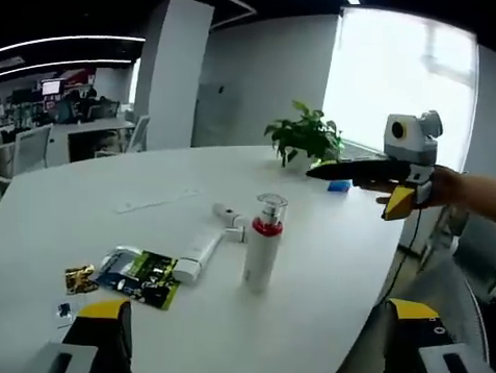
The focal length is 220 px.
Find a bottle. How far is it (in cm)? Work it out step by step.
Position in the image: (265, 232)
Opposite edges: (247, 238), (278, 246)
Span in the image = sqrt((278 - 247)**2 + (246 - 238)**2) = 32 px
Actual span ~ 4.8 cm
Distance = focal length * actual span / span in the image = 220 * 4.8 / 32 = 33.0 cm
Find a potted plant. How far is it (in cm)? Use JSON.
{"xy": [307, 141], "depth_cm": 100.1}
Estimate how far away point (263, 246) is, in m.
0.314
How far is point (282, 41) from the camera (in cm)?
248.5
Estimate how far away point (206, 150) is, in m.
1.260
